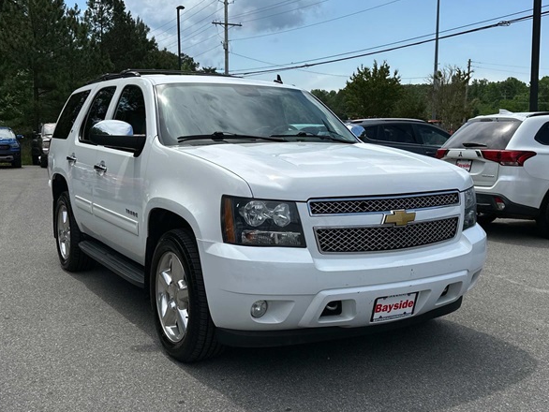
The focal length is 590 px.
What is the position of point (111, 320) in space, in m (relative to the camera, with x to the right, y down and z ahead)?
(-1.28, 0.90, 4.67)

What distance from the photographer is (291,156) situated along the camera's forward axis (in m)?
3.78

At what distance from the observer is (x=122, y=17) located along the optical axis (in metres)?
53.1

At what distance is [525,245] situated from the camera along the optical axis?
7.80m

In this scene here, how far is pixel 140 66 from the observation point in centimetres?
5210

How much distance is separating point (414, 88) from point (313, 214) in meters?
75.2

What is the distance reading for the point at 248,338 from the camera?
10.9 ft

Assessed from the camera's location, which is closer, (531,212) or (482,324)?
(482,324)

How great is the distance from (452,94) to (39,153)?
3038cm

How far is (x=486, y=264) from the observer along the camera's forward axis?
262 inches

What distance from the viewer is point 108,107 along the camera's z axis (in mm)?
5390

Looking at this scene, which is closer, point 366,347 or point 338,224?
point 338,224

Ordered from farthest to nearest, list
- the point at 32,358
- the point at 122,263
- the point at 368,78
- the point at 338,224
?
the point at 368,78 > the point at 122,263 > the point at 32,358 > the point at 338,224

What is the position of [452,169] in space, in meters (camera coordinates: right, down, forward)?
(1.18, -0.24, 3.88)

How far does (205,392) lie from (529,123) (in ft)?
21.1

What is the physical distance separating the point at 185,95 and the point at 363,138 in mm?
3263

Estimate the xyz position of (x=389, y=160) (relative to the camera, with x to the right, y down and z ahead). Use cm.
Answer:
(75, -30, 386)

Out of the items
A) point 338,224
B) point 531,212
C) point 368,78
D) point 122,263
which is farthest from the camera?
point 368,78

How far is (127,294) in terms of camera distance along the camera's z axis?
5.44 metres

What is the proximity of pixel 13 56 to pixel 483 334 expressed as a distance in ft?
109

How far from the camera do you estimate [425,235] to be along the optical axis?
3557mm

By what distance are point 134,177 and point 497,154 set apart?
546cm

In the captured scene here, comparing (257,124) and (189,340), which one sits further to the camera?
(257,124)
